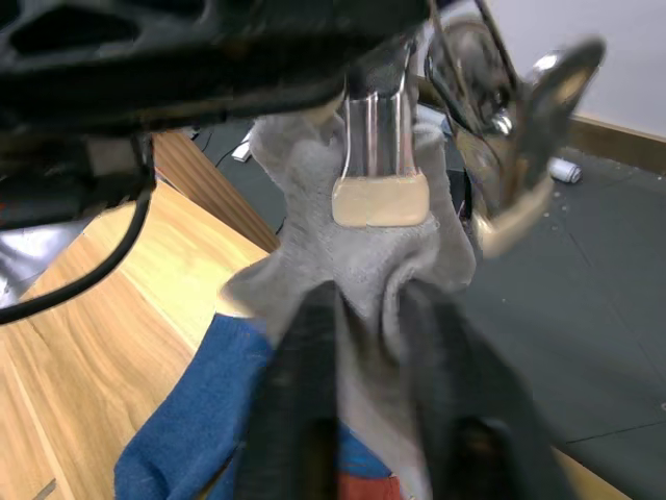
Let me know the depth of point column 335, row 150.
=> 10.0 cm
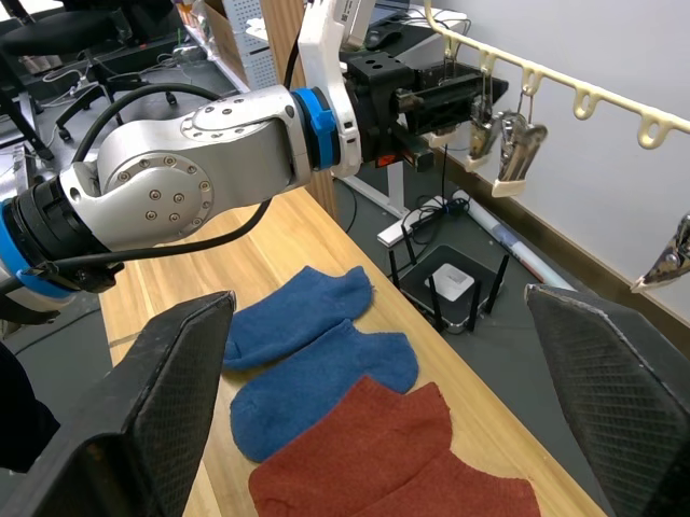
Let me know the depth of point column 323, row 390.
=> 37.4 cm
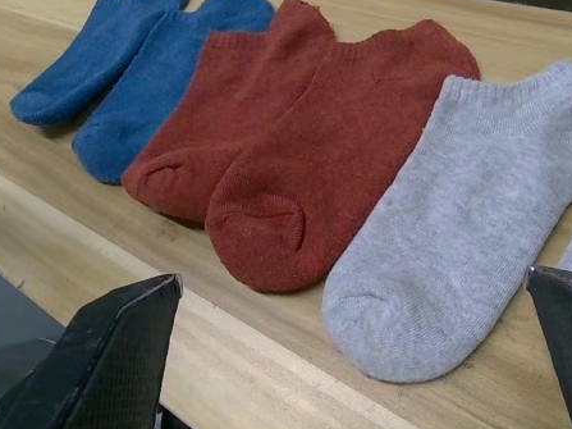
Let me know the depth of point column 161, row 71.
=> 36.3 cm
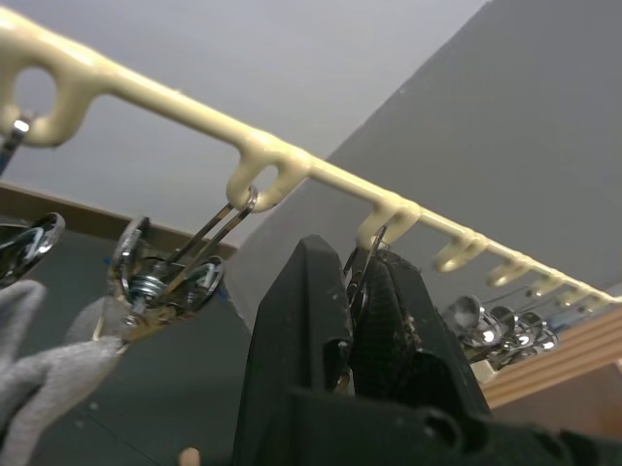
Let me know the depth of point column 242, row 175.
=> 8.6 cm
